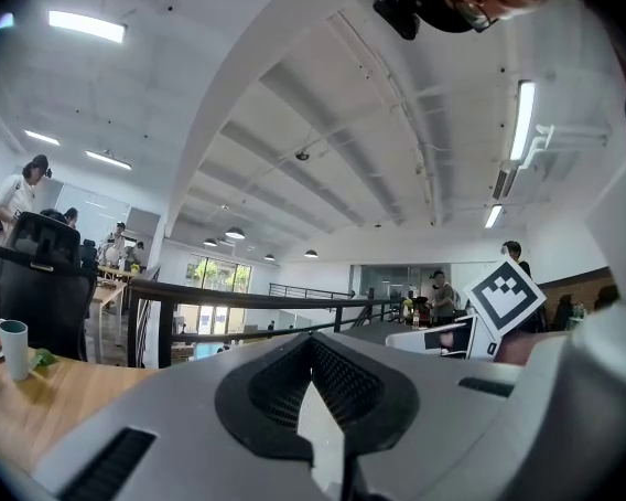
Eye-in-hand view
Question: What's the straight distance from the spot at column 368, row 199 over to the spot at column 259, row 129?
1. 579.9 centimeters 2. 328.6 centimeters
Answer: 2

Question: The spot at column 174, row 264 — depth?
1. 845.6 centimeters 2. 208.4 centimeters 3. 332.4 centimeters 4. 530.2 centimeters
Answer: 4

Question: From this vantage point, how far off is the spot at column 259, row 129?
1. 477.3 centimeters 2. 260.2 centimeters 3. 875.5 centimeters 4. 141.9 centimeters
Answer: 2

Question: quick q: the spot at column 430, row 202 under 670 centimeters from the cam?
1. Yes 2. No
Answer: 1

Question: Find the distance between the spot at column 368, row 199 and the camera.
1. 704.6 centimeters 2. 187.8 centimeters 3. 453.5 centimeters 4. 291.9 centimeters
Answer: 3

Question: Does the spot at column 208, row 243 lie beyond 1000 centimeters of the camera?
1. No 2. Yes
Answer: 1

